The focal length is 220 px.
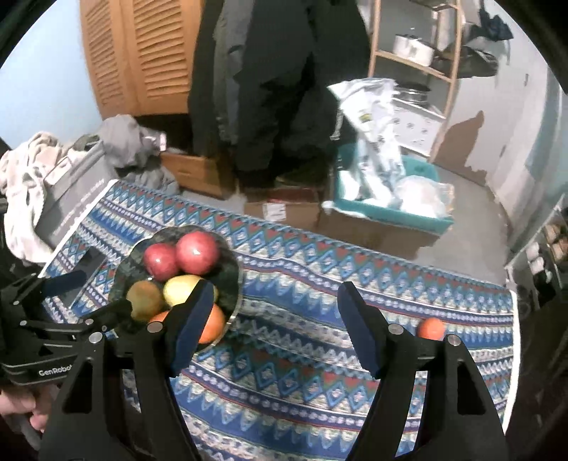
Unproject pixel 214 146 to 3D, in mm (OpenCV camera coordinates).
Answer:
(-194, -267, 653)

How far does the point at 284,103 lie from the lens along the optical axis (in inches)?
19.99

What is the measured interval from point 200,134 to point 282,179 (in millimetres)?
402

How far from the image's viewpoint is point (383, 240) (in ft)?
1.88

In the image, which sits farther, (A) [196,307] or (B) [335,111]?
(B) [335,111]

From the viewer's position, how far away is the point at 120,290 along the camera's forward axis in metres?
0.31

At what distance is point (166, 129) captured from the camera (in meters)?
0.92

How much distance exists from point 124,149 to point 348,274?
0.87 metres

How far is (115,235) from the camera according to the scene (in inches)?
16.66

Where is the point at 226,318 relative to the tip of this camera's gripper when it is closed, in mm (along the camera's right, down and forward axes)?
(-66, 84, 143)

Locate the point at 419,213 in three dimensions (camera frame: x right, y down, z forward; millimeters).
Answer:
(389, -43, 497)

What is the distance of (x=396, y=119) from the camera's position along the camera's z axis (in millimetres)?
580

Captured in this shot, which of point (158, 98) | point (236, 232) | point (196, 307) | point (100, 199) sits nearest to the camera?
point (196, 307)

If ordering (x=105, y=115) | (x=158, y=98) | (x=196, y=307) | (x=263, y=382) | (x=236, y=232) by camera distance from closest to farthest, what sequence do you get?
(x=196, y=307), (x=263, y=382), (x=236, y=232), (x=158, y=98), (x=105, y=115)

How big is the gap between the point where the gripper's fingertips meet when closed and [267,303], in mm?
195

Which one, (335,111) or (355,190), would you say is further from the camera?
(355,190)

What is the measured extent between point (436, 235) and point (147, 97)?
114.1 centimetres

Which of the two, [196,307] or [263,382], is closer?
[196,307]

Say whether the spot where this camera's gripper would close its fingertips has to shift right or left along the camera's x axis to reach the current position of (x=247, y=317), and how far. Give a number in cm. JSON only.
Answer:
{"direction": "left", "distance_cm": 4.2}

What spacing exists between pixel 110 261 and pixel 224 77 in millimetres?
538

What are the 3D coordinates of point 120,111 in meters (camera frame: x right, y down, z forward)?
(-0.753, -0.575, 0.753)

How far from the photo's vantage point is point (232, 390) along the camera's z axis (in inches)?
8.90

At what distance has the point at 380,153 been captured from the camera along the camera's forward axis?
1.577ft

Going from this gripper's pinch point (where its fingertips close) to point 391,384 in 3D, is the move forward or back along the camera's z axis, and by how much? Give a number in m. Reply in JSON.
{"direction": "back", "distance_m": 0.082}

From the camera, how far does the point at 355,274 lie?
13.99 inches

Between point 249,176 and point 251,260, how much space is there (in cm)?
56.2

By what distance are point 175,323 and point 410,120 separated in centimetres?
79.5
